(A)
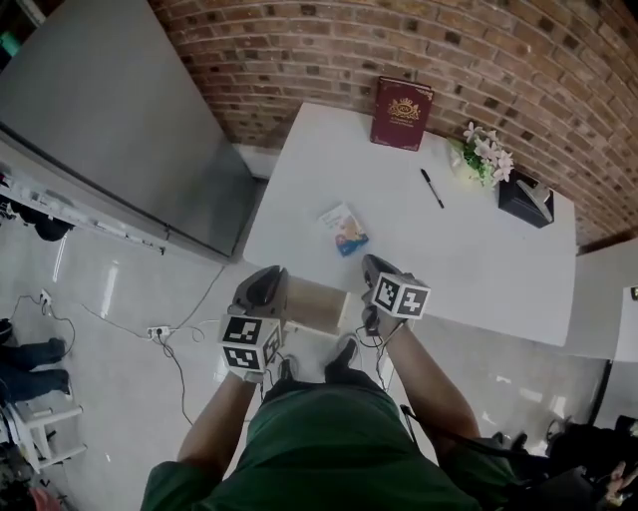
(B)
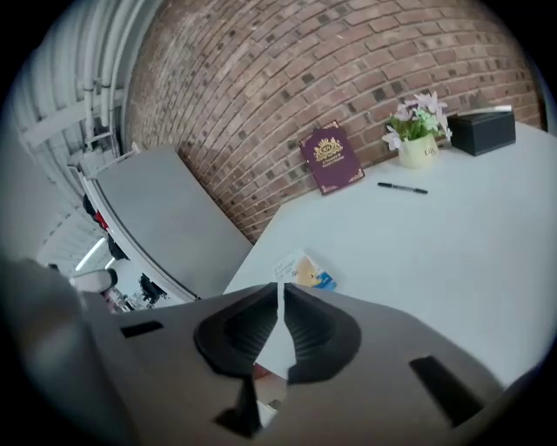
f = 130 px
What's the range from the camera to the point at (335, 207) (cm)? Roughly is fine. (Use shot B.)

about 37cm

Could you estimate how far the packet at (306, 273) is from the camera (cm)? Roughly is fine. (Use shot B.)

about 23cm

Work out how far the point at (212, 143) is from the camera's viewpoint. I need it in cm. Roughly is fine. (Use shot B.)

about 61cm

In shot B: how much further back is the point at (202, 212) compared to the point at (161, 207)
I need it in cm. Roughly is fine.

about 18cm

